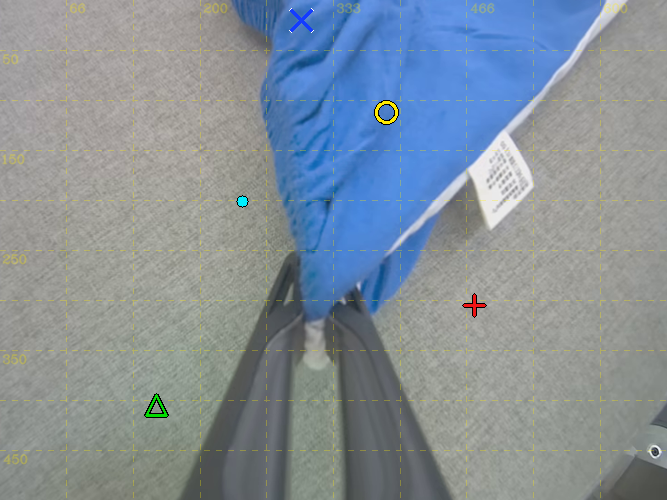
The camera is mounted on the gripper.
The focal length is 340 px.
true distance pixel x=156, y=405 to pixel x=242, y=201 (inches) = 3.3
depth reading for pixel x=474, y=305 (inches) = 5.6
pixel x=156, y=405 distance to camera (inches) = 4.7
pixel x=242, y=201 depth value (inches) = 5.4
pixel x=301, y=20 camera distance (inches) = 4.6
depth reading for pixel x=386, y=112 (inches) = 4.6
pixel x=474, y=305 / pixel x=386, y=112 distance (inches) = 3.3
